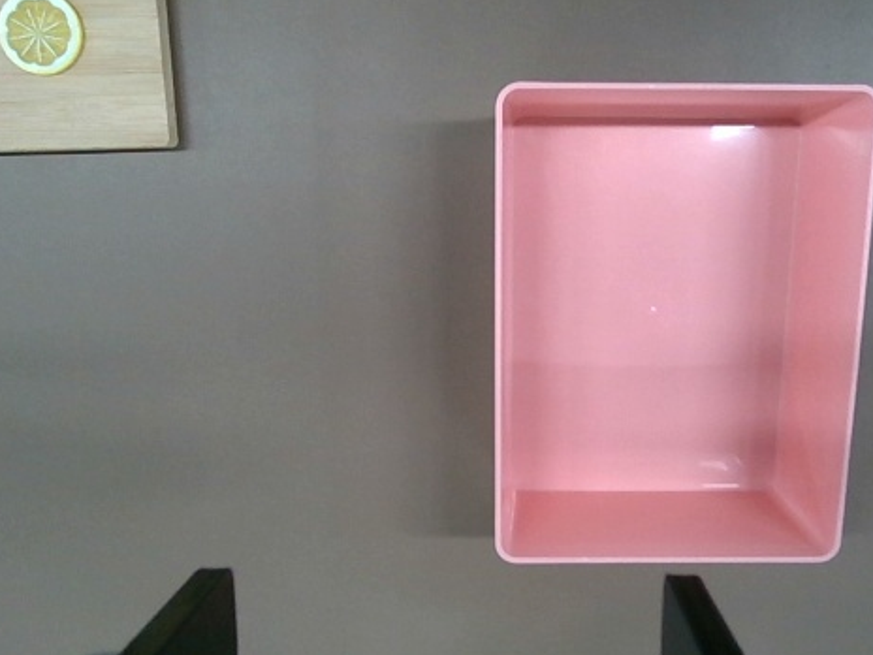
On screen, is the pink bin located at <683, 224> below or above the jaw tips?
Above
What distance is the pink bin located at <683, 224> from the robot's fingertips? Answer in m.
Approximately 0.444 m
